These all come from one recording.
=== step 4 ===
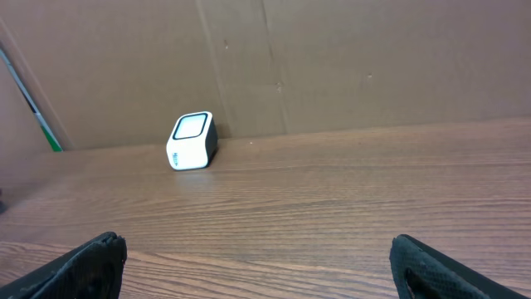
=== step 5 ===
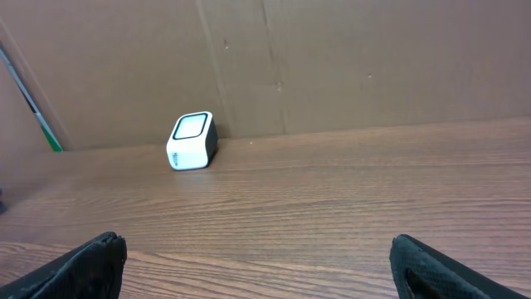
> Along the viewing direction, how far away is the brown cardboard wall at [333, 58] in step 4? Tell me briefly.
54.7 cm.
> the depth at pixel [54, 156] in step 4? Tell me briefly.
About 87.2 cm from the camera.
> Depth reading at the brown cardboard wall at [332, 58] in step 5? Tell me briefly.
About 54.9 cm.
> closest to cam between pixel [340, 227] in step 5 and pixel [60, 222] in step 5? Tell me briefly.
Pixel [340, 227] in step 5, I think.
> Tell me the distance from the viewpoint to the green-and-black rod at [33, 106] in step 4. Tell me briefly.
Estimated at 90.9 cm.
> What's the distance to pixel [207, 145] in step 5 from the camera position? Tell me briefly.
The camera is 57.0 cm from pixel [207, 145] in step 5.
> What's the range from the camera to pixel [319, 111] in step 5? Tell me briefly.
Estimated at 60.9 cm.
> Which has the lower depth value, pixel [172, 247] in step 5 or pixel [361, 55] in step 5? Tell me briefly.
Pixel [172, 247] in step 5 is closer.
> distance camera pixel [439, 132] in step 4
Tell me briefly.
Estimated at 51.3 cm.
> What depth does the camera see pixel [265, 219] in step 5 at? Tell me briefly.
38.9 cm, roughly.
